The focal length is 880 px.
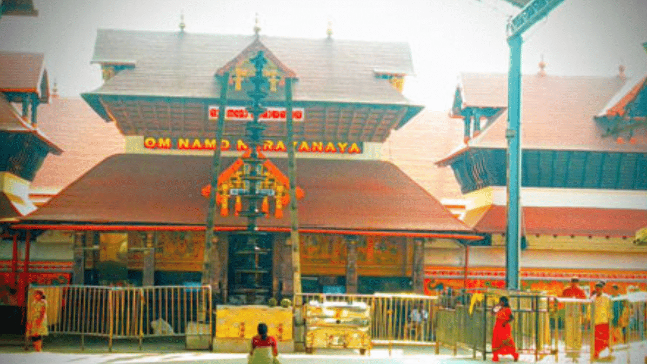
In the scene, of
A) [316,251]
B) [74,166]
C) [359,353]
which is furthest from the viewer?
[74,166]

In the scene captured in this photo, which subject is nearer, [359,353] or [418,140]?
[359,353]

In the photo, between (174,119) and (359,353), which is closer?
(359,353)

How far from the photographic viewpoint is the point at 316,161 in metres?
29.1

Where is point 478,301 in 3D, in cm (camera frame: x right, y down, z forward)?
(326, 252, 1842)

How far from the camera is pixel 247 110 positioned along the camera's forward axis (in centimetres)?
2208

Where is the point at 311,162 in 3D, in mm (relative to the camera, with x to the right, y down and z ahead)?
(-412, -646, 29053)

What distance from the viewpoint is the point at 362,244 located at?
28423 millimetres

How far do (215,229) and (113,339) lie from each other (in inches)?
164

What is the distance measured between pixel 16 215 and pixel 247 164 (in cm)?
864

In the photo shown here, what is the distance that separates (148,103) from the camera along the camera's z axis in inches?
1102

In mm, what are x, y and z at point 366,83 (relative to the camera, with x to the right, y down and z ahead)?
(1458, -3335, 29511)

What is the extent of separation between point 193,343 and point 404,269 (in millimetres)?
9647

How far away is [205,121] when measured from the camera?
2866 cm

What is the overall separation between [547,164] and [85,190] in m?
15.4

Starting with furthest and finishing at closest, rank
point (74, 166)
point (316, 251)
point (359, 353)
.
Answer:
point (74, 166) > point (316, 251) > point (359, 353)

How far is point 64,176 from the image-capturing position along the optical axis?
35.8 meters

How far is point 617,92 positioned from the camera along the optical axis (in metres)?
32.9

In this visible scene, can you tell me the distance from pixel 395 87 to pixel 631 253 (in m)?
9.95

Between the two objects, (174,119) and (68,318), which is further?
(174,119)

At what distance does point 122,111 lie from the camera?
28.3m

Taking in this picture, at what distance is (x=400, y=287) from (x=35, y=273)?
1194 centimetres

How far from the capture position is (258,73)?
73.3ft
